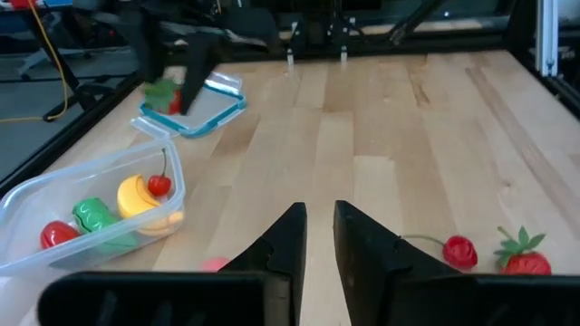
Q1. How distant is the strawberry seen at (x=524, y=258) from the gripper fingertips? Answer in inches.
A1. 7.9in.

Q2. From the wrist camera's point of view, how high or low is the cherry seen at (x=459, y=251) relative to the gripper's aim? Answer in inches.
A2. 3.6in down.

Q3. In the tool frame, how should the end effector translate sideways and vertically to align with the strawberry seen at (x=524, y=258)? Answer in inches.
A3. 6.4in right; 3.3in down.

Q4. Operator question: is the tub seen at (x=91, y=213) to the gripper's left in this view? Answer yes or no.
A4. Yes.

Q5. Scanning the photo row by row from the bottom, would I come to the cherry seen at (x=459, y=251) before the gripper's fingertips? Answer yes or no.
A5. Yes.

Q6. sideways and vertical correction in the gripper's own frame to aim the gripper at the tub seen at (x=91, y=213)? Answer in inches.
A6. 8.5in left; 3.5in down.

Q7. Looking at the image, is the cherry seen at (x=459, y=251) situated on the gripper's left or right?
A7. Right.

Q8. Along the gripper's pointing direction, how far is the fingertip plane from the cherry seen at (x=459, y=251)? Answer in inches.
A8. 4.1in.

